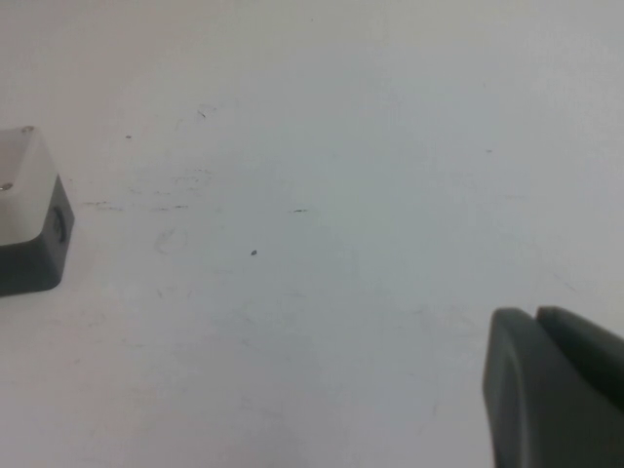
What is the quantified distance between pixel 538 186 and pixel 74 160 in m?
0.317

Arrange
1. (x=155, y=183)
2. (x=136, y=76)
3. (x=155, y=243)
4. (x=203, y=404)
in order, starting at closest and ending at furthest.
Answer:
(x=203, y=404) → (x=155, y=243) → (x=155, y=183) → (x=136, y=76)

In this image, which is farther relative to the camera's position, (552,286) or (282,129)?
(282,129)

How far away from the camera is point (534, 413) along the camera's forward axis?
0.051 metres

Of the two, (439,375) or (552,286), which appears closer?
(439,375)

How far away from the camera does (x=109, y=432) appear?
0.841 ft

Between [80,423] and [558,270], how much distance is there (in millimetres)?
246

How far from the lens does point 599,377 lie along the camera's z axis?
76mm

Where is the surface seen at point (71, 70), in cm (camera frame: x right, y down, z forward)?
(-21.3, -15.6, 54.5)

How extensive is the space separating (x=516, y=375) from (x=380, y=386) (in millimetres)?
195

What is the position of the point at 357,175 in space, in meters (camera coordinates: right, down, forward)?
(0.035, -0.043, 0.392)

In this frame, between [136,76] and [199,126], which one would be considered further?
[136,76]

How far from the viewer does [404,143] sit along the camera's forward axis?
1.372ft

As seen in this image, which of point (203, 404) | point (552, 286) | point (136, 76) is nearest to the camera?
point (203, 404)

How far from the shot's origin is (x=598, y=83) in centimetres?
46.9

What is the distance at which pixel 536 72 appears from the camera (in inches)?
19.25

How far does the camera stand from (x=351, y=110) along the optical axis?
0.460 m

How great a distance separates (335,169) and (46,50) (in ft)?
1.182

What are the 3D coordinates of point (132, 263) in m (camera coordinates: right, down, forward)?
(-0.099, 0.013, 0.339)

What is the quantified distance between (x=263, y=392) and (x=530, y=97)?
325 mm

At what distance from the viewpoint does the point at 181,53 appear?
0.564 m

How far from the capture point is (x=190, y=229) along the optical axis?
1.178 feet

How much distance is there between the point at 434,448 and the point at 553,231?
159mm
